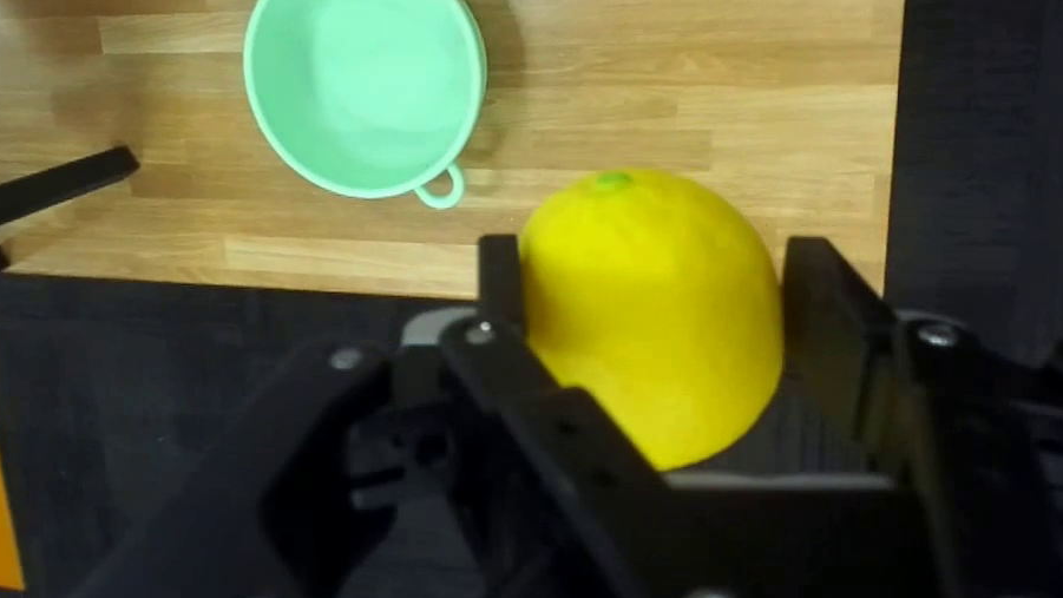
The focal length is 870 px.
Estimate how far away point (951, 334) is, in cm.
12.5
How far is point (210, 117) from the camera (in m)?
0.630
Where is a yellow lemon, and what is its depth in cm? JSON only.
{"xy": [650, 283], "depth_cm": 15.2}
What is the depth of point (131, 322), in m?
1.699
